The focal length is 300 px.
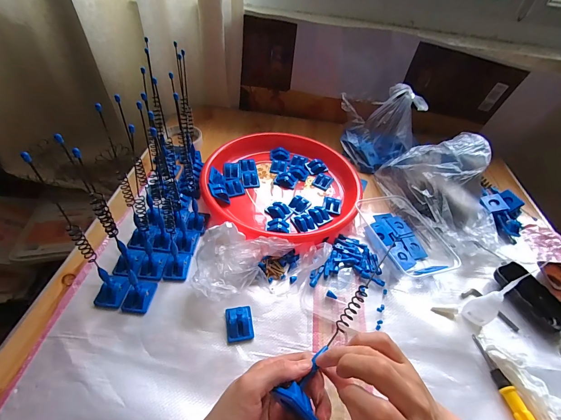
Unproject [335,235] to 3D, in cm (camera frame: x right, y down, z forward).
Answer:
(9.5, 4.3, 51.1)

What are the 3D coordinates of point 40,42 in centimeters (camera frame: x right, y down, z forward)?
(-62.7, -43.7, 77.3)

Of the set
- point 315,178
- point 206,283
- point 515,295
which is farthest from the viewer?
point 315,178

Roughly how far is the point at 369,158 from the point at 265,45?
375mm

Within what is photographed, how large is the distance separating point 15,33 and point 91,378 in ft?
2.90

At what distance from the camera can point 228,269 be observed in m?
0.41

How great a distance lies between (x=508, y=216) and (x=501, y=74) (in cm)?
32.9

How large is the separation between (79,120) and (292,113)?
642mm

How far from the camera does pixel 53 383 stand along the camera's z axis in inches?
12.81

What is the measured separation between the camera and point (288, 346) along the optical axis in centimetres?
38.3

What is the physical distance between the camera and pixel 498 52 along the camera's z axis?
0.68 metres

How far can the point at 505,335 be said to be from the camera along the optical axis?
42.6 centimetres

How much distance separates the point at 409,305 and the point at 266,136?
0.43 meters

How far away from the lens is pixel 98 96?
854mm

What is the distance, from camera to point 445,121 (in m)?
0.79

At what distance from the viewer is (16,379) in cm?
32.8

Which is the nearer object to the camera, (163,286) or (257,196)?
(163,286)

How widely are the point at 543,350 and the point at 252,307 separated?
414 mm

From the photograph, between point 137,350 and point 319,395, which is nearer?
point 319,395

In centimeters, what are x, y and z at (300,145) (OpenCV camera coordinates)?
(4.4, -14.4, 65.7)

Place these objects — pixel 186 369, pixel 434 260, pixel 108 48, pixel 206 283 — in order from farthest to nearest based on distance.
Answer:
1. pixel 108 48
2. pixel 434 260
3. pixel 206 283
4. pixel 186 369

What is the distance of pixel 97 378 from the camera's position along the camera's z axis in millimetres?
331

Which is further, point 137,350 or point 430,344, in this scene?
point 430,344
